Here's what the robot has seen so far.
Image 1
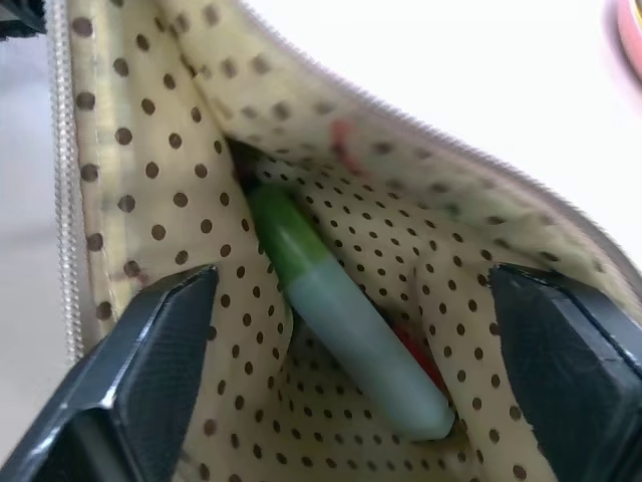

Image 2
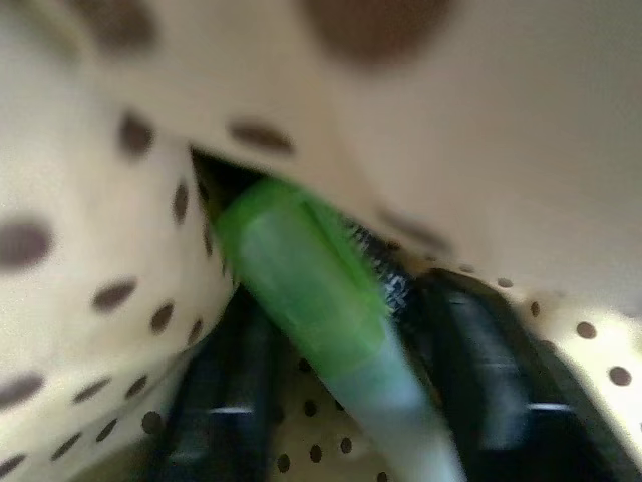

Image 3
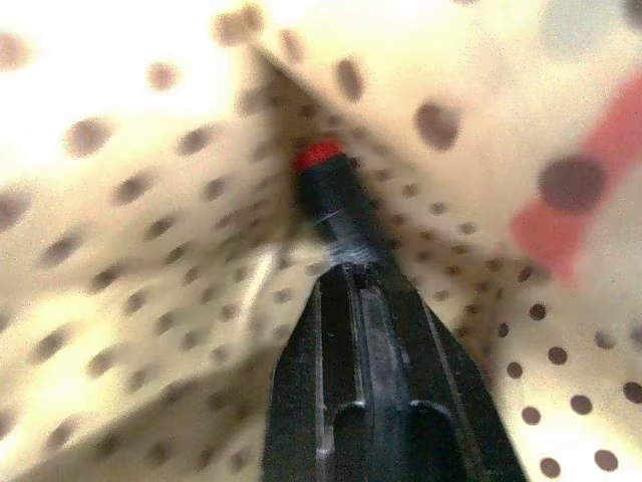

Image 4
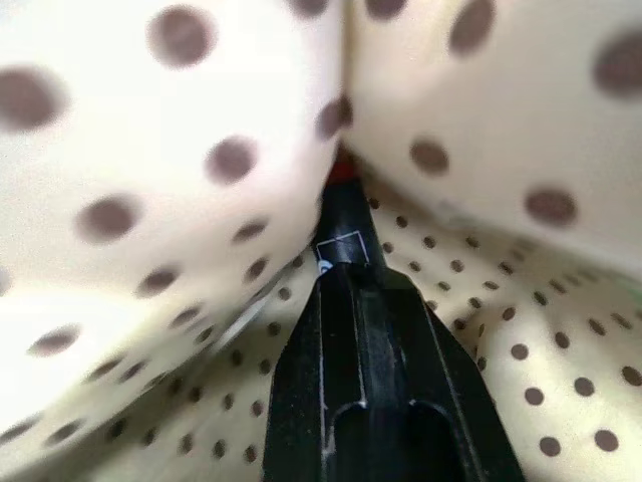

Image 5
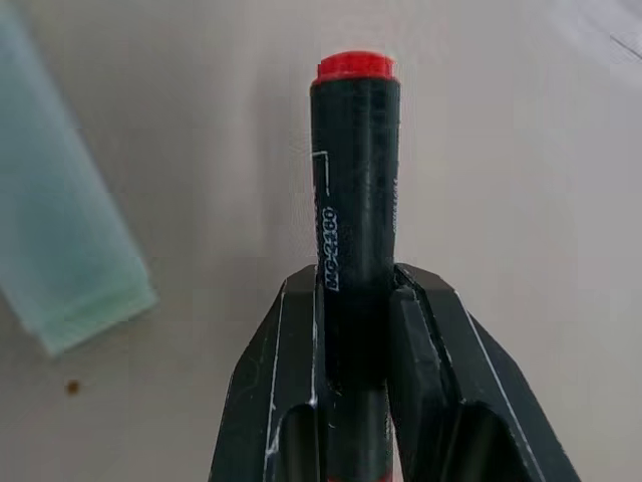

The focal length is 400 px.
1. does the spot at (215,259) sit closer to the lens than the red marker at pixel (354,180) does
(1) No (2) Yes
1
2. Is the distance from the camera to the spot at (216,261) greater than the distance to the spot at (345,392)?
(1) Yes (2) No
1
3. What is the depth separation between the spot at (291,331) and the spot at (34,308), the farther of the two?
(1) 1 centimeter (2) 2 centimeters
2
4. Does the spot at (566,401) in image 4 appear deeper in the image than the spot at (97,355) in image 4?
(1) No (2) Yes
2
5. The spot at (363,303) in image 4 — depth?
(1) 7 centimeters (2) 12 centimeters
1
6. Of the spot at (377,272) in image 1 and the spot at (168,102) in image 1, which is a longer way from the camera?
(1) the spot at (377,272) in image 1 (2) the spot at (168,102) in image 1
1
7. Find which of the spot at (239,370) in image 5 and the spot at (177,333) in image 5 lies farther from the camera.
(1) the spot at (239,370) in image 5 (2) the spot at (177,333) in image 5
2
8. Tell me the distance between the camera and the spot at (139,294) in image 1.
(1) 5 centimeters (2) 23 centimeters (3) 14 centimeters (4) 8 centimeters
4
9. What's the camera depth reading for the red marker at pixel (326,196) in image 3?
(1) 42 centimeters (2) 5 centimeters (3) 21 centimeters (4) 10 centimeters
4
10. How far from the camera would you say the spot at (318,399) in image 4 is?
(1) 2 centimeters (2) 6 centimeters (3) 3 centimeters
2
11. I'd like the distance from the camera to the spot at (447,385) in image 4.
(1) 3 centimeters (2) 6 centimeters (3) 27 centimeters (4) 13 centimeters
2
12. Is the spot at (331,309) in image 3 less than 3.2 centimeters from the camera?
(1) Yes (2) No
2
